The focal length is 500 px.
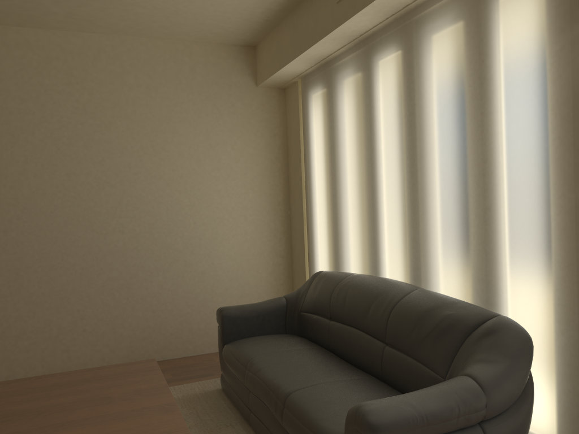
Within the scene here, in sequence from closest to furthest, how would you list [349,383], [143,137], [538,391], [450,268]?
[538,391]
[349,383]
[450,268]
[143,137]

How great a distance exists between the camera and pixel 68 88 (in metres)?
4.37

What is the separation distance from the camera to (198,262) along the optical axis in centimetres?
482

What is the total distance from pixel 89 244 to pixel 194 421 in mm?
1958

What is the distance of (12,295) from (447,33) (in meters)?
3.91

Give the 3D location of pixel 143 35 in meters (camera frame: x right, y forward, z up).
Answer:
(-1.33, 4.56, 1.65)

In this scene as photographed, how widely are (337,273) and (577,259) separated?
1765 millimetres

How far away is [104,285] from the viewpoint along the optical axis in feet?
14.8

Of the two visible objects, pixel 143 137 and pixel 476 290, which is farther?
pixel 143 137

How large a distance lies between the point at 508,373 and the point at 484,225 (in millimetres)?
831

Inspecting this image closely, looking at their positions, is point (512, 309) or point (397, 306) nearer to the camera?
point (512, 309)

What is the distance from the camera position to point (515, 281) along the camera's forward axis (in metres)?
2.44

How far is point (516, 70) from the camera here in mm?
2382

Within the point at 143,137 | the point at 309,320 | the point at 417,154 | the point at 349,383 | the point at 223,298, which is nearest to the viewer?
the point at 349,383

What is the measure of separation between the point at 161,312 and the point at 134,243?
0.69 metres

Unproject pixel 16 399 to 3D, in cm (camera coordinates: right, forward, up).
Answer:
(-139, 255, -93)

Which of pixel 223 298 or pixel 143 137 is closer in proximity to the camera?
pixel 143 137

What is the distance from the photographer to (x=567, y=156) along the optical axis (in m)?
2.15

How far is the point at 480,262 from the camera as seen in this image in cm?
266

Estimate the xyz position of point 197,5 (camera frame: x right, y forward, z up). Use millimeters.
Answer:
(-719, 3924, 1657)

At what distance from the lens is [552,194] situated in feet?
7.32

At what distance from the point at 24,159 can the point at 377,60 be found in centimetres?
302

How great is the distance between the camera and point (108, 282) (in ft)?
14.8
